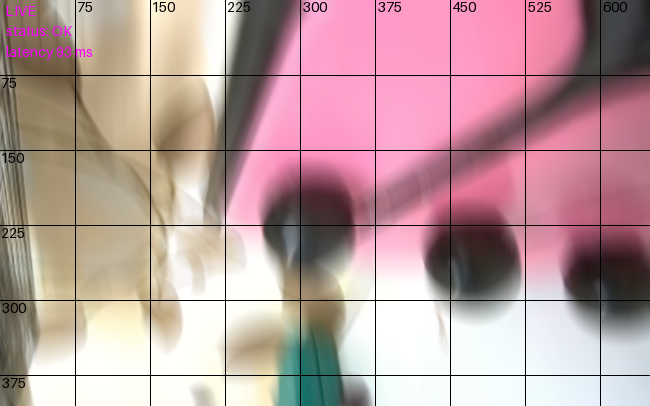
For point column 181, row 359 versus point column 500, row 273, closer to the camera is point column 500, row 273.
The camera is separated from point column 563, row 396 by 22.1 cm.
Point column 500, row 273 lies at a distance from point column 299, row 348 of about 36.7 cm.
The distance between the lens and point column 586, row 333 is 21.5 cm.
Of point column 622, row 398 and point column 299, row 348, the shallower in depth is point column 622, row 398.
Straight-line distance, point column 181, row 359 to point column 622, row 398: 49.5 cm.
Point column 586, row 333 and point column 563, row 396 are 3.1 cm apart.
